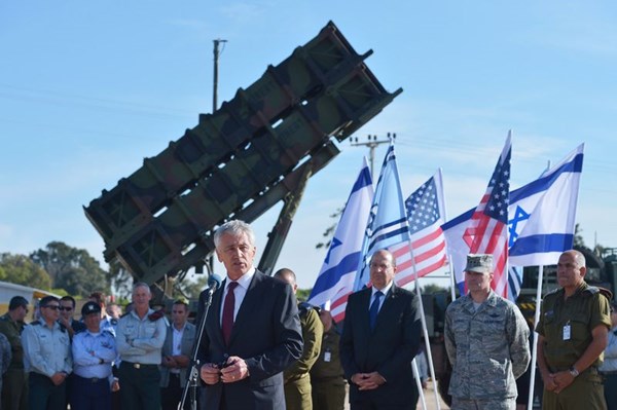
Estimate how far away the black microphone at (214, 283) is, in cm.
563.3
